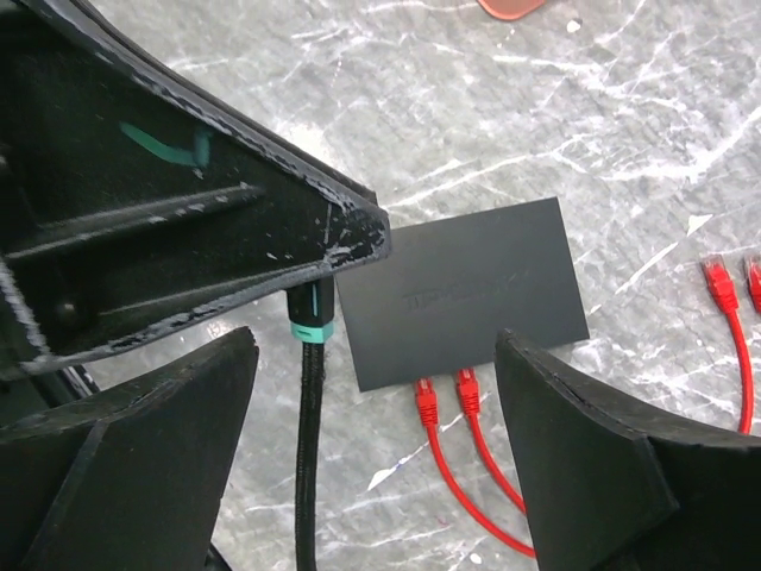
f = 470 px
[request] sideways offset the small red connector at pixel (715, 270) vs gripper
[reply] Right: 24.3cm
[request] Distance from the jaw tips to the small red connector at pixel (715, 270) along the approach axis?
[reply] 14.6cm
